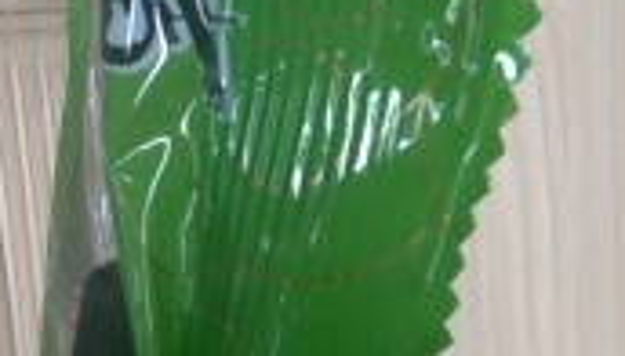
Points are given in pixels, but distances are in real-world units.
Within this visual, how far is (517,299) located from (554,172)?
0.06 meters

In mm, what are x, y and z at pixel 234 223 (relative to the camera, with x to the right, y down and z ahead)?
(-7, 4, 68)

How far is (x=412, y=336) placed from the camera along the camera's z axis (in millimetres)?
73

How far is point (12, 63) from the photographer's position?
0.936 feet

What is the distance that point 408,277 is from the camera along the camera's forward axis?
0.234 ft

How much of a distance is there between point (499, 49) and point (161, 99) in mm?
28

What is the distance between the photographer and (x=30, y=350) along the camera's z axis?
28.8 centimetres

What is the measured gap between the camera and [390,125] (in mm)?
70

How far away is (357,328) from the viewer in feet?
0.23

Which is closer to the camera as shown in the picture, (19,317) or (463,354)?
(19,317)

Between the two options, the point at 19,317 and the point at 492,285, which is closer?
the point at 19,317

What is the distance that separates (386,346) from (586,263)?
315 mm

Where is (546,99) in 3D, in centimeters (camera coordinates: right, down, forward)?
(9.3, -3.1, 35.8)

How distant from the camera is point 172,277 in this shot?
0.07m

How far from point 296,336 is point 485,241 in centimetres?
29.1

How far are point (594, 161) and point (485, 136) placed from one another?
31.1 cm

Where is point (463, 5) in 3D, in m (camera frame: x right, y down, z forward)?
(0.012, -0.014, 0.070)

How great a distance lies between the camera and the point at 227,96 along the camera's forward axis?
68 mm

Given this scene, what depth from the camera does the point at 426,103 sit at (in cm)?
7.0

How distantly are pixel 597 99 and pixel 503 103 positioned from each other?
0.31 m

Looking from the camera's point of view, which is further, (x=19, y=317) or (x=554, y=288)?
(x=554, y=288)
